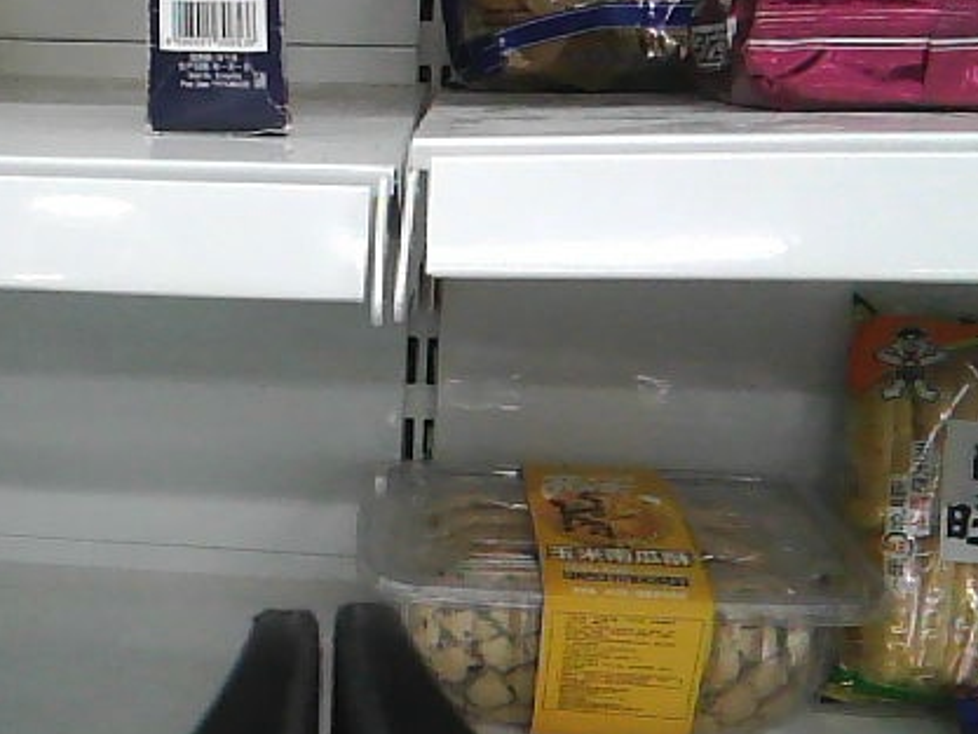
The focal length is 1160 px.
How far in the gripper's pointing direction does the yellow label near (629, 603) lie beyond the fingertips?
34.3 centimeters in the pointing direction.
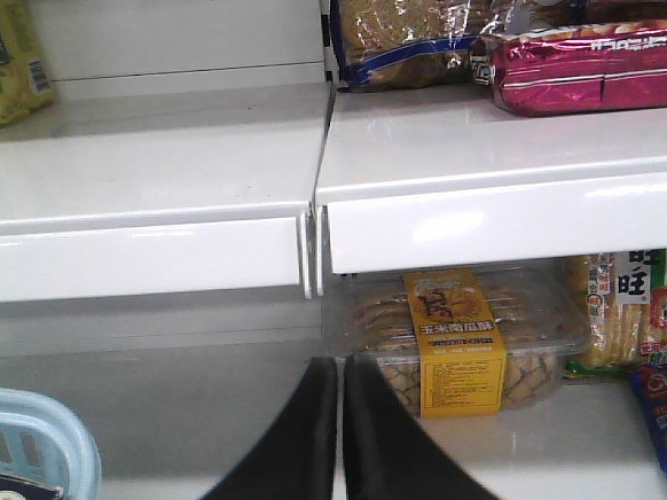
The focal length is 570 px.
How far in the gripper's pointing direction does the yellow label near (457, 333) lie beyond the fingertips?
34.2 centimeters in the pointing direction.
